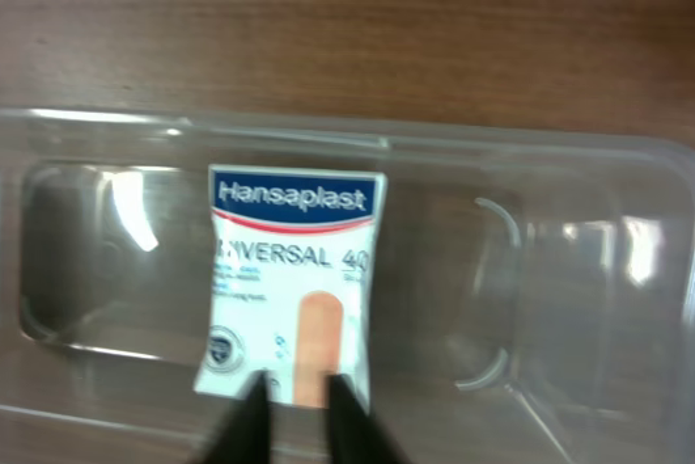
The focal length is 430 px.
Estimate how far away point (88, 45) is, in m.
0.245
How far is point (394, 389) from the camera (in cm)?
23.1
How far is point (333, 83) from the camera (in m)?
0.228
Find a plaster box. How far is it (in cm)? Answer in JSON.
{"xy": [292, 283], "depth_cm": 18.8}
